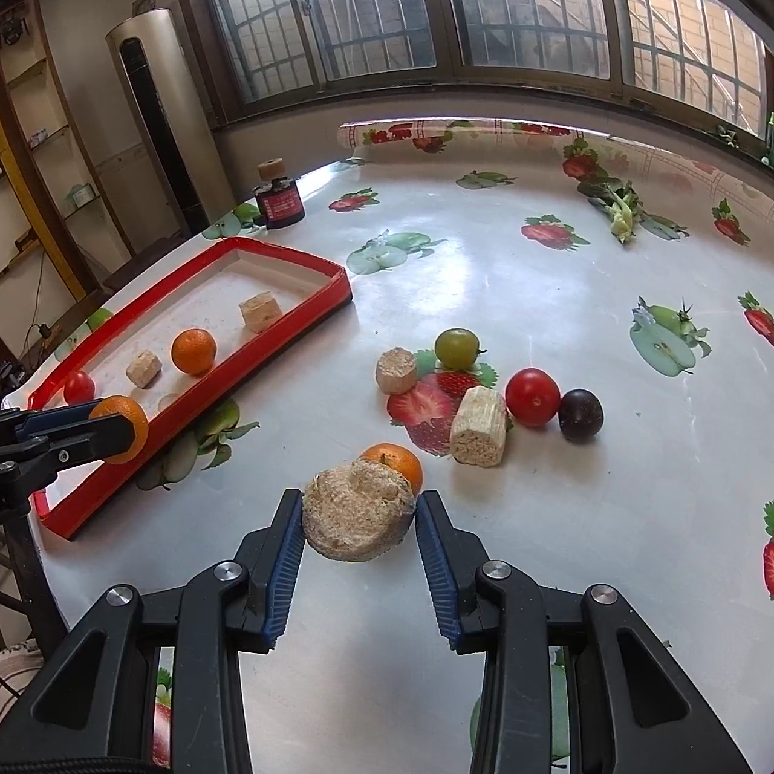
If the red tomato @ (531, 393) and the orange @ (394, 456) swapped places, which one would move leftward in the picture, the red tomato @ (531, 393) or the orange @ (394, 456)?
(A) the orange
(B) the red tomato
B
Which is horizontally closer to the right edge of the image, the orange @ (394, 456) or the red tomato @ (531, 393)?
(A) the orange
(B) the red tomato
B
